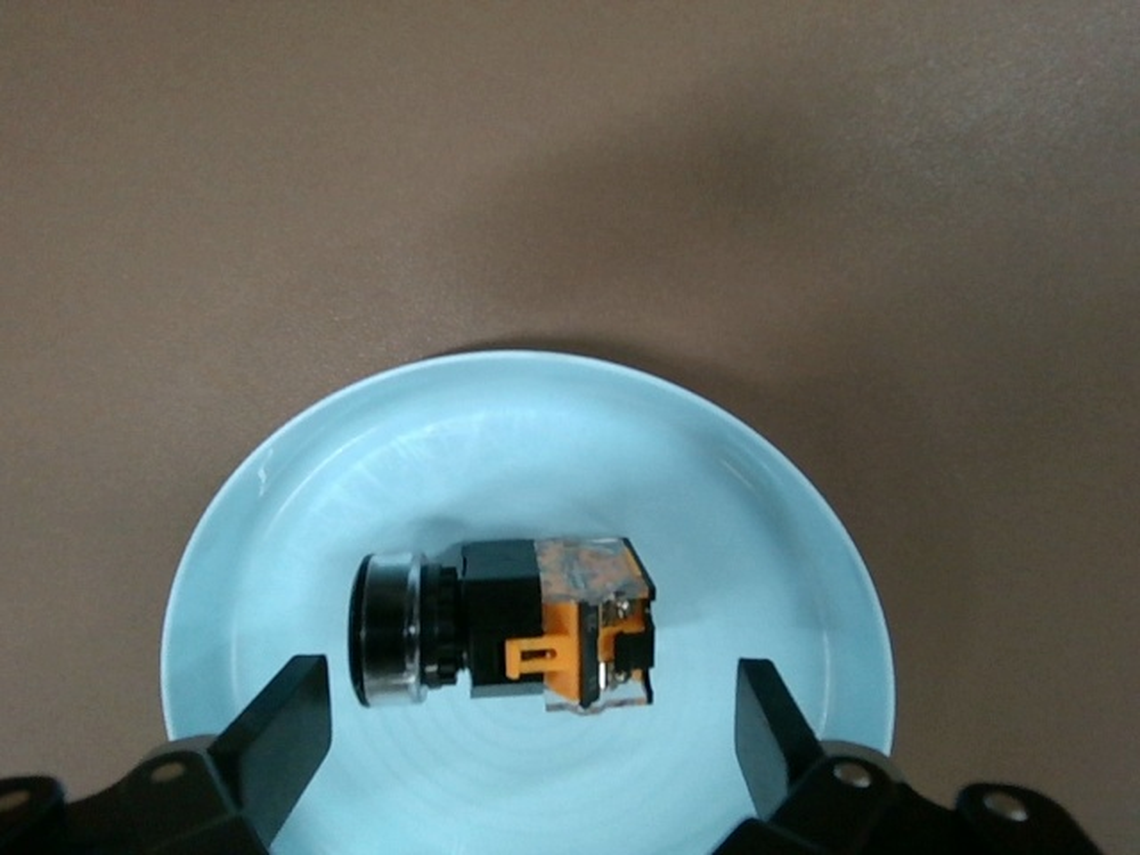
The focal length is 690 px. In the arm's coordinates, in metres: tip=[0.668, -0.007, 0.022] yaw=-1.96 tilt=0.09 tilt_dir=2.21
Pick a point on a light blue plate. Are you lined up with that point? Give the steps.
Light blue plate: pixel (433, 455)
Spot straight below the gripper: (542, 646)
Error right in the picture ≈ -0.024 m
Error up in the picture ≈ 0.056 m
Picture right, in the arm's axes = (cos(yaw), sin(yaw)) = (cos(-1.96), sin(-1.96)) = (-0.379, -0.925)
Picture up, in the arm's axes = (-sin(yaw), cos(yaw)) = (0.925, -0.379)
Move = error right × picture right + error up × picture up = -0.024 × (-0.379, -0.925) + 0.056 × (0.925, -0.379) = (0.061, 0.001) m
New position = tip + move = (0.668, -0.007) + (0.061, 0.001) = (0.729, -0.006) m
Length of the move = √(0.061² + 0.001²) = 0.061 m
Lined up (within 0.02 m)? 0.061 ≥ 0.02, so no
